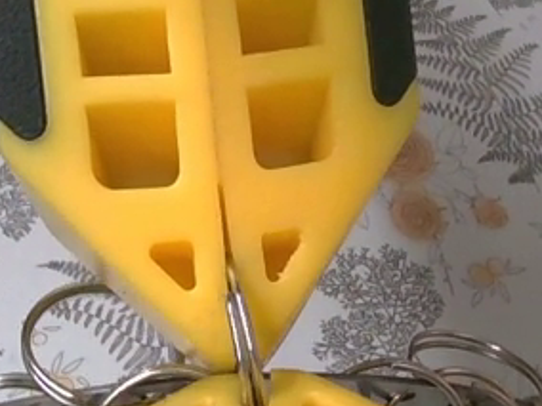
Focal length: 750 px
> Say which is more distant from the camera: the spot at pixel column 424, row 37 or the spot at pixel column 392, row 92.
spot at pixel column 424, row 37
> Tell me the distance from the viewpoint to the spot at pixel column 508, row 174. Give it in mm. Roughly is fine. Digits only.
409
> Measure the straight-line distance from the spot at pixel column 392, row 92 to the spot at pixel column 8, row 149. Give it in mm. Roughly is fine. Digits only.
46
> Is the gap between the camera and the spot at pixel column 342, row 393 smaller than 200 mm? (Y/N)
Y
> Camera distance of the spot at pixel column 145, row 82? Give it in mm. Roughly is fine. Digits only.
85
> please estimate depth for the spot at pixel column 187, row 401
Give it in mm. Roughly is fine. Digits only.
84
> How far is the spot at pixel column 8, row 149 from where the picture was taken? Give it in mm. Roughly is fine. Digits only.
85
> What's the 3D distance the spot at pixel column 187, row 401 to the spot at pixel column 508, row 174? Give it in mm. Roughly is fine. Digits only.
355
